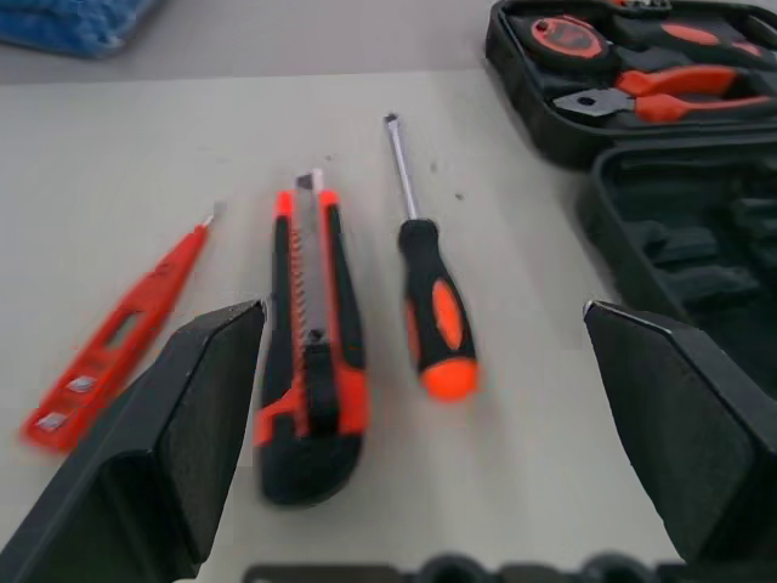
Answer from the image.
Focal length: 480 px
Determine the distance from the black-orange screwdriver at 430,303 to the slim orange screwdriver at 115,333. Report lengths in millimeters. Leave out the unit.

126

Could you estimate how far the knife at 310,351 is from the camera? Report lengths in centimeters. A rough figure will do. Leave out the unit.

18

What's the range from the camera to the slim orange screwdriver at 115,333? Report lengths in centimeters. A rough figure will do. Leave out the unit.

19

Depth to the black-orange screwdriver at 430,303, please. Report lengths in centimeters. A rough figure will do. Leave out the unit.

20

